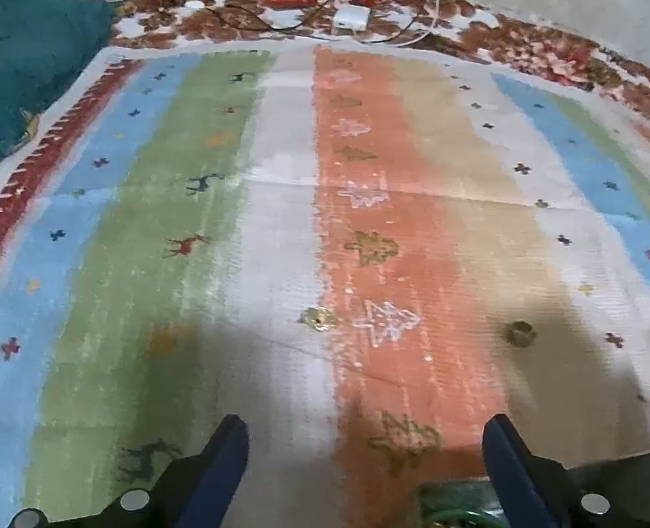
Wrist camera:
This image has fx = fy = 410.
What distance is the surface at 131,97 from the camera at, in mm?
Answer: Somewhere near 495mm.
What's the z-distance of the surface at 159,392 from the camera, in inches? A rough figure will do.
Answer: About 8in.
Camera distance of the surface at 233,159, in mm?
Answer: Maybe 384mm.
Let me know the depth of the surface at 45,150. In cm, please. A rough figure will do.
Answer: About 41cm from the camera.
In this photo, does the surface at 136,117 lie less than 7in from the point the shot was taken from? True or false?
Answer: False
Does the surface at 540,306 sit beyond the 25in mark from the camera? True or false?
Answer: False
